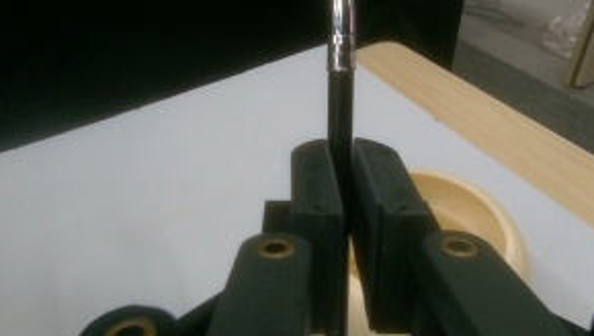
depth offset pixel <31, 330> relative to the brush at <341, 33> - 8.3 in.
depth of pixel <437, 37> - 51.7 in.
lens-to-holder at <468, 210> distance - 9.2 in.
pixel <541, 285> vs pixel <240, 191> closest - Pixel <541, 285>.
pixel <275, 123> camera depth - 17.7 in.
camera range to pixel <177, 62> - 33.8 in.
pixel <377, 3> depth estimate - 46.8 in.
